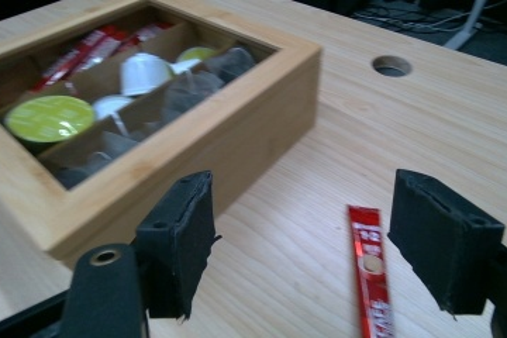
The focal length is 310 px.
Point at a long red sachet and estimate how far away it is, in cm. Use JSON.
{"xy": [365, 216], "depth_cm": 24.0}
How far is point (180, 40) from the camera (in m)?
0.312
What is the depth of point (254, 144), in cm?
23.8
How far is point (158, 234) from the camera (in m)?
0.066
